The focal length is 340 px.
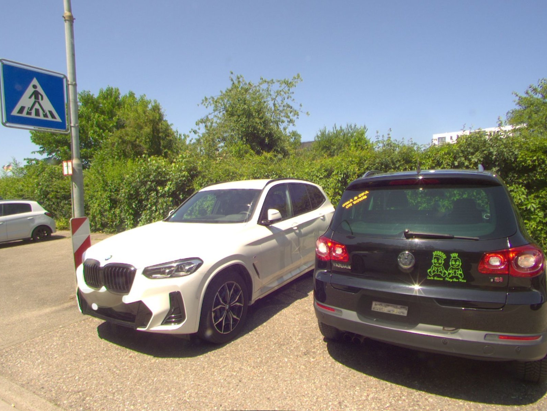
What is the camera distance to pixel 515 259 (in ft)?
7.40

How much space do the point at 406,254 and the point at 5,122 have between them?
4.90 metres

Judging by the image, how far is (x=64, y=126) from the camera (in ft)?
15.4

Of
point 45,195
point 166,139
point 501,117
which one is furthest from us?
point 166,139

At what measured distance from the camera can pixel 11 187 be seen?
1731 centimetres

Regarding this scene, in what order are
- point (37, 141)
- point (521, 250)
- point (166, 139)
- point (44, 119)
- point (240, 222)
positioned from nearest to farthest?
1. point (521, 250)
2. point (240, 222)
3. point (44, 119)
4. point (166, 139)
5. point (37, 141)

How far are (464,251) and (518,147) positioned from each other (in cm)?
602

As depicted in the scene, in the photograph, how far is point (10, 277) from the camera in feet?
21.5

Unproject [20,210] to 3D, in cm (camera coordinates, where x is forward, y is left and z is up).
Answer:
(1184, 923, -16)

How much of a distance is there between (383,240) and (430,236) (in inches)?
13.9

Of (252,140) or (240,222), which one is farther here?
(252,140)

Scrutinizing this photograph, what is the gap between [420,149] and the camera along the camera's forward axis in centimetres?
869

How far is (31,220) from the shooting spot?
1093 cm

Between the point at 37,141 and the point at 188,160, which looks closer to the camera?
the point at 188,160

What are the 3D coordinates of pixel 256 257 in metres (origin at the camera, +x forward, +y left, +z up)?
(3.82, 0.20, -0.57)

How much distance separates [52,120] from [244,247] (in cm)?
332

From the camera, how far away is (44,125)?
450cm

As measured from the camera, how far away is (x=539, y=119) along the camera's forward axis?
892 centimetres

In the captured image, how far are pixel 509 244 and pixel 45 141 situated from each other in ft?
96.2

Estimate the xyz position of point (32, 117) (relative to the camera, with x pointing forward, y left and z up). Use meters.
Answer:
(4.39, 3.23, 1.13)

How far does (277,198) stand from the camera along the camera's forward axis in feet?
16.0

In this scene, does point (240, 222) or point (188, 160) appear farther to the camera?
point (188, 160)

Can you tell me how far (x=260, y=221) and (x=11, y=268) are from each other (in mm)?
6644
